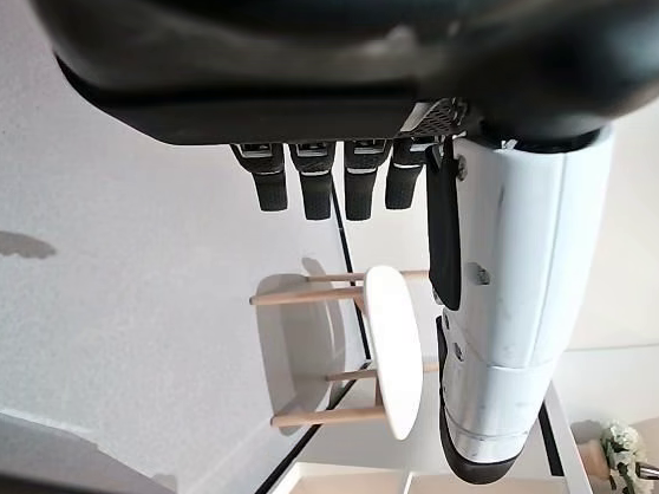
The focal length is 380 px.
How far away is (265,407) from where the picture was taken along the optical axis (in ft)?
3.34

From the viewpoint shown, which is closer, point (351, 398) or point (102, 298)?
point (102, 298)

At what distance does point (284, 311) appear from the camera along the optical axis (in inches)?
45.54

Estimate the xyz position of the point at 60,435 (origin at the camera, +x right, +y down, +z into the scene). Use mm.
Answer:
(-404, 284, 588)

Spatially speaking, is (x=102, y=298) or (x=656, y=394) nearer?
(x=102, y=298)

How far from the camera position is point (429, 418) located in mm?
1062

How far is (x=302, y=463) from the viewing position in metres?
1.02

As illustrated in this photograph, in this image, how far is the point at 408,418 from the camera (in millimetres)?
919

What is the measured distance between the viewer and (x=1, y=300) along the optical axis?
0.55 meters

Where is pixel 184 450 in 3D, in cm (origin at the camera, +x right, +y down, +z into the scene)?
(-29.0, 41.0, 78.0)

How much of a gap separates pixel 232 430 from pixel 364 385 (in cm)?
59.0

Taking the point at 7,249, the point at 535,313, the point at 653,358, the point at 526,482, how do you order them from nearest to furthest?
1. the point at 535,313
2. the point at 7,249
3. the point at 526,482
4. the point at 653,358

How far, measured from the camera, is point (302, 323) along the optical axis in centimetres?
123.7

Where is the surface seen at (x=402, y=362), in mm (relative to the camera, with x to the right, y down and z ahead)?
(185, 294, 971)

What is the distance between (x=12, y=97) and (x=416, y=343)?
1037mm

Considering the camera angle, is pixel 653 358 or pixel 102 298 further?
pixel 653 358

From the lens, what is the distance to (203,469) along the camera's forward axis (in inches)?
32.15

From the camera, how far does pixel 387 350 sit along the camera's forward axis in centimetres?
90.2

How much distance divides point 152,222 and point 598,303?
1.37m

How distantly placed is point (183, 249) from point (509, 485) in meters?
0.84

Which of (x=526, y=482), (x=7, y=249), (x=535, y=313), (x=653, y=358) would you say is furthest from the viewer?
(x=653, y=358)

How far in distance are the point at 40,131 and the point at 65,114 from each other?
0.06 m

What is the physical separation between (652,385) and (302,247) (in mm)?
1242
